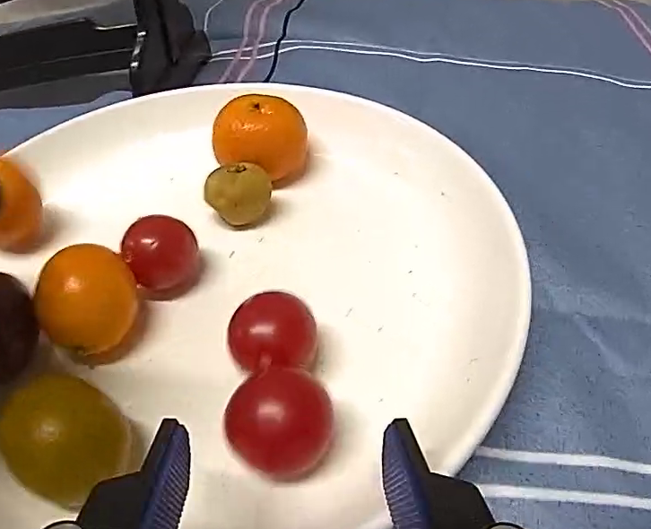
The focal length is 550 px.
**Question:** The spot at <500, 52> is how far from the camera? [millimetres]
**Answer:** 388 millimetres

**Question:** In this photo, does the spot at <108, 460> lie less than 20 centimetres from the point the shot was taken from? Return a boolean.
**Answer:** True

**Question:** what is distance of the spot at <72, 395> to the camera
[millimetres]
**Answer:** 134 millimetres

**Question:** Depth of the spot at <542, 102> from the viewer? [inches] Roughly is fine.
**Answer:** 13 inches

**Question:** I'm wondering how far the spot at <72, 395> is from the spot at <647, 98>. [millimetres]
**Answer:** 385 millimetres

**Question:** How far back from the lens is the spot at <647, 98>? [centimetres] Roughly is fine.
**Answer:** 33 centimetres

